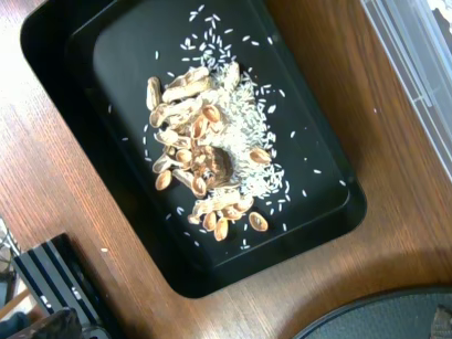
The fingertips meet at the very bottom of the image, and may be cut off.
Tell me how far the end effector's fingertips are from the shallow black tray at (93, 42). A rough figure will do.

Roughly 313 millimeters.

